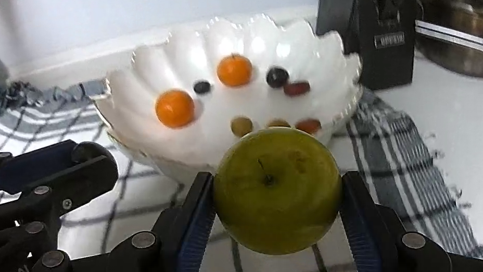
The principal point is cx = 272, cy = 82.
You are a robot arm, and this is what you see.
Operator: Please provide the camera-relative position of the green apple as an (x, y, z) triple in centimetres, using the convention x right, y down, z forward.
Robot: (0.0, 3.1, 10.0)
